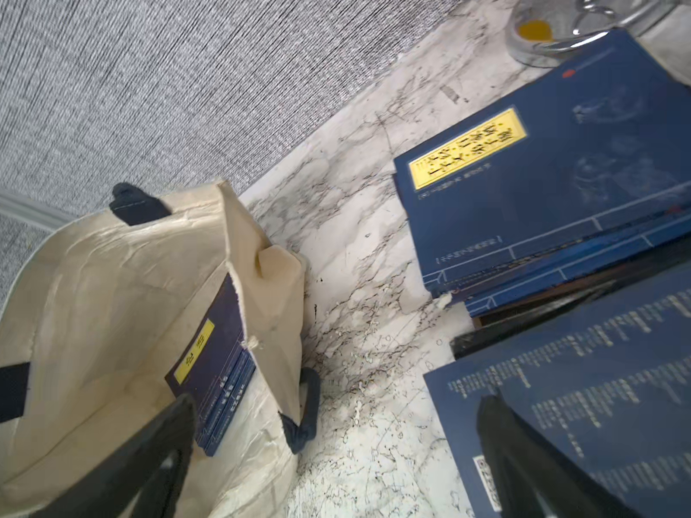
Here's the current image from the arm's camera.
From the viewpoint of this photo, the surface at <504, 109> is 24.7 centimetres away.
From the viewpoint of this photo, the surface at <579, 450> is 15.8 centimetres away.
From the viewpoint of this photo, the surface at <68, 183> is 68.0 centimetres away.
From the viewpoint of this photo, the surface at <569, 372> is 17.0 centimetres away.
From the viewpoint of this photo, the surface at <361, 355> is 32.7 centimetres away.
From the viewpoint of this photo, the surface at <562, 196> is 20.5 centimetres away.
